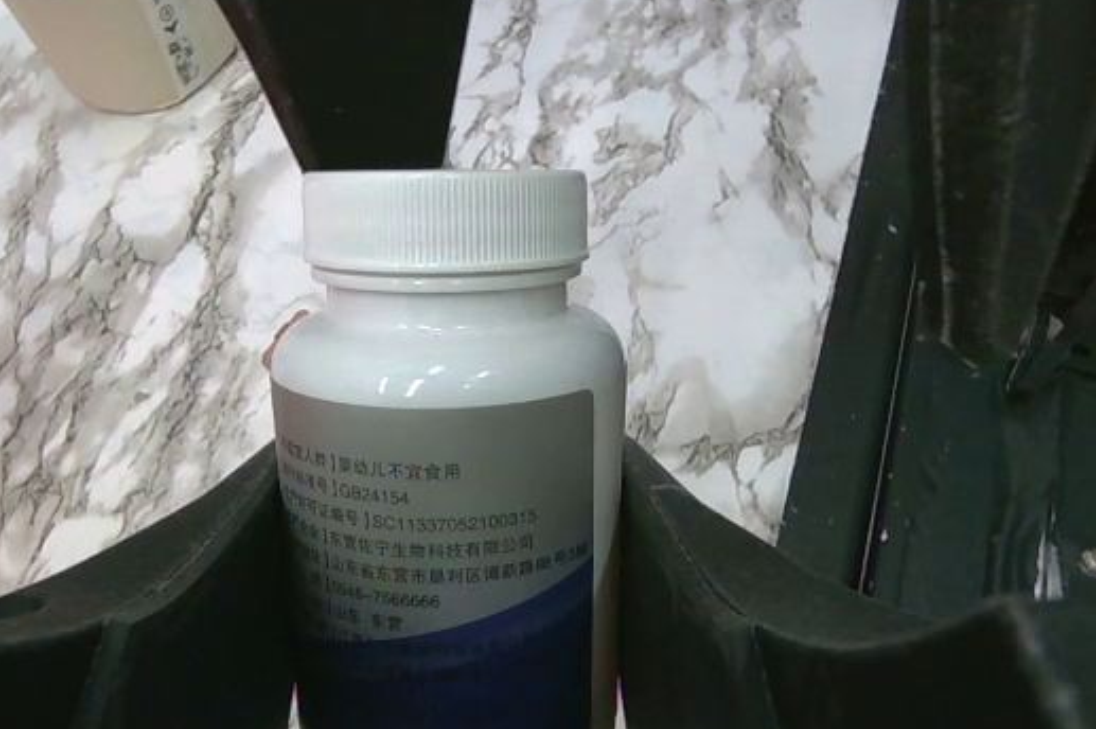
<question>Whats the length of the white cap
No need to be exact.</question>
<answer>roughly 0.04 m</answer>
<question>How much distance separates the camera from the white pill bottle? No need to be exact.</question>
<answer>roughly 0.10 m</answer>
<question>What's the distance between the white cap located at [372, 221] and the white pill bottle located at [452, 397]? No need to be exact.</question>
<answer>roughly 0.02 m</answer>
<question>How far from the camera would you say the white cap is? No need to be exact.</question>
<answer>roughly 0.10 m</answer>
<question>teleop here, will the white cap fit between the pads at 0.022 m open? True or false?</question>
<answer>true</answer>
